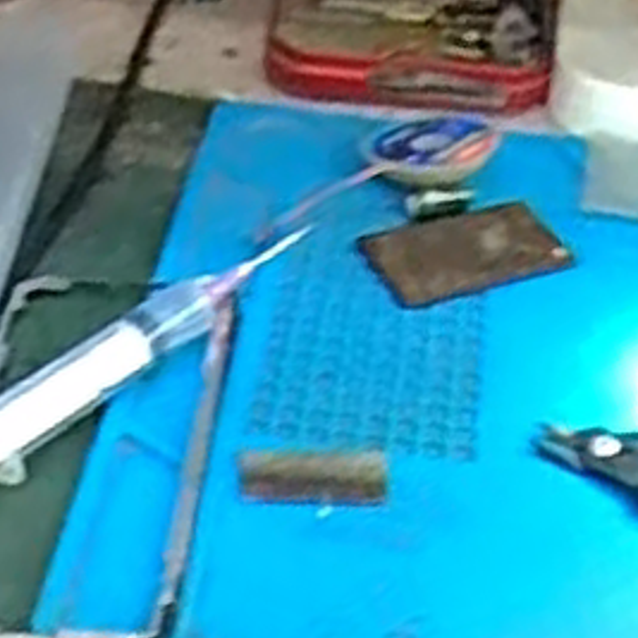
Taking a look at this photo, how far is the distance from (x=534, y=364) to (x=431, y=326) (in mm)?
33

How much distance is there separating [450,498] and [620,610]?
5.3 cm

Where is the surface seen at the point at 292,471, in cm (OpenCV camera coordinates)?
(-0.7, 4.0, 39.2)

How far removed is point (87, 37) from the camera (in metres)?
0.571

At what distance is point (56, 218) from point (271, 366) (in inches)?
3.95

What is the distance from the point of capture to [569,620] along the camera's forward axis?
361mm

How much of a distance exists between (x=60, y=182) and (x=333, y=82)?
11.1 centimetres

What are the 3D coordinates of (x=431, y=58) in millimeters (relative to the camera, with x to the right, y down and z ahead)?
(41, -95, 558)

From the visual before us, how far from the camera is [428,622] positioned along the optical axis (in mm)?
354

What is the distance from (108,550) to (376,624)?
2.68 inches

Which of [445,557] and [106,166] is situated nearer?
[445,557]

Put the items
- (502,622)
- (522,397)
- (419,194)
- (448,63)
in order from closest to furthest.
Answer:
(502,622) → (522,397) → (419,194) → (448,63)

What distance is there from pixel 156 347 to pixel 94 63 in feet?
0.577

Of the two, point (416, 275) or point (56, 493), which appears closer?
point (56, 493)

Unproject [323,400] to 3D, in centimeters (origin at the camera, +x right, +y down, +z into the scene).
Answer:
(0.1, 2.3, 41.8)

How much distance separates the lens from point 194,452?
1.296 feet

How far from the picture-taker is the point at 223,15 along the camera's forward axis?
1.954 feet

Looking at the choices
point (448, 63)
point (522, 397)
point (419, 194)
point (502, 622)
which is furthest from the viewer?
point (448, 63)

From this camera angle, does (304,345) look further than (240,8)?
No

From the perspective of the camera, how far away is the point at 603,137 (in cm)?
53.1

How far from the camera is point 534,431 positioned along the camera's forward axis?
0.409 metres

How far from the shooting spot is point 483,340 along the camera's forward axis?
0.441 m

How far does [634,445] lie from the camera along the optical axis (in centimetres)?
39.8
